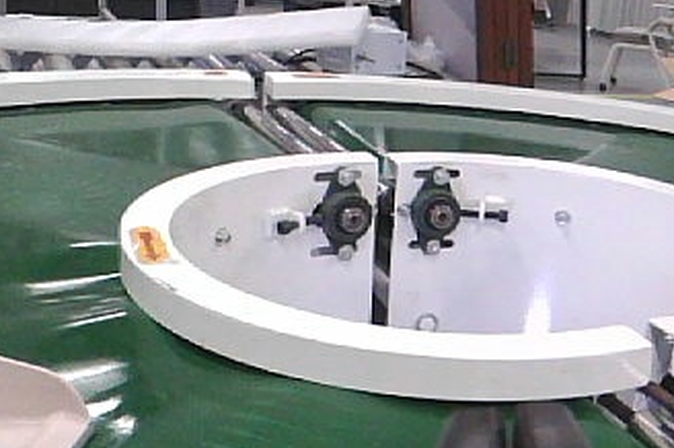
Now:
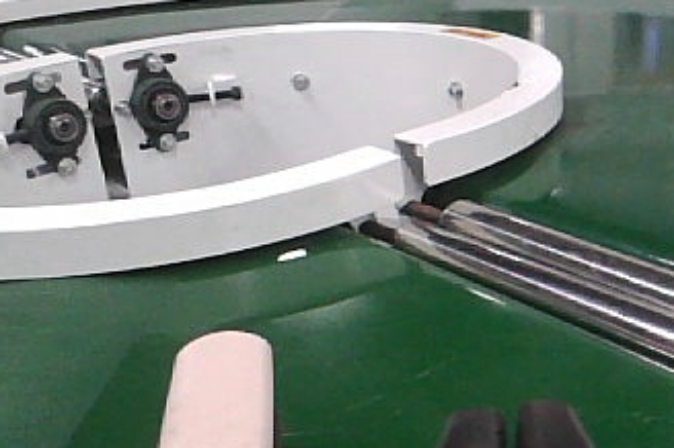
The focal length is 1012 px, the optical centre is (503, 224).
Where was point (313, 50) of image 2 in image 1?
[581, 191]
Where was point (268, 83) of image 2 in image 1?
[533, 212]
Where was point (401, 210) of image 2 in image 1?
[641, 390]
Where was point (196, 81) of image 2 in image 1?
[471, 198]
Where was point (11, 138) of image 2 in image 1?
[309, 220]
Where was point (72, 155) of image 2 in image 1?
[353, 243]
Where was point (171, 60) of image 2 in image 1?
[455, 176]
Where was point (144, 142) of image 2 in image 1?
[413, 242]
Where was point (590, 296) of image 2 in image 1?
out of view
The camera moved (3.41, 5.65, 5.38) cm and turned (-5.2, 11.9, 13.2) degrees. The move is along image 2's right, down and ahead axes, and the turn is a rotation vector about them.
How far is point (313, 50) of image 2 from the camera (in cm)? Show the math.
Match in image 1: (581, 191)
Lens distortion: small
With the camera's turn undone = (581, 191) rotated by (5.2, -11.9, -13.2) degrees = (351, 106)
Parallax in y = 106 − 50 = 56 px
Pixels from centre = 106 − 224 = -118 px
Depth = (focal length × move down − pixels from centre × move ahead) ÷ parallax = (1012 × 5.65 − (-118) × 5.38) ÷ 56 = (5717.8 − (-634.84)) ÷ 56 = 6352.64 ÷ 56 = 113.4 cm
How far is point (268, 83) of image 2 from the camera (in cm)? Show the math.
Match in image 1: (533, 212)
Lens distortion: small
With the camera's turn undone = (533, 212) rotated by (5.2, -11.9, -13.2) degrees = (308, 137)
Parallax in y = 137 − 83 = 54 px
Pixels from centre = 137 − 224 = -87 px
Depth = (focal length × move down − pixels from centre × move ahead) ÷ parallax = (1012 × 5.65 − (-87) × 5.38) ÷ 54 = (5717.8 − (-468.06)) ÷ 54 = 6185.86 ÷ 54 = 114.6 cm
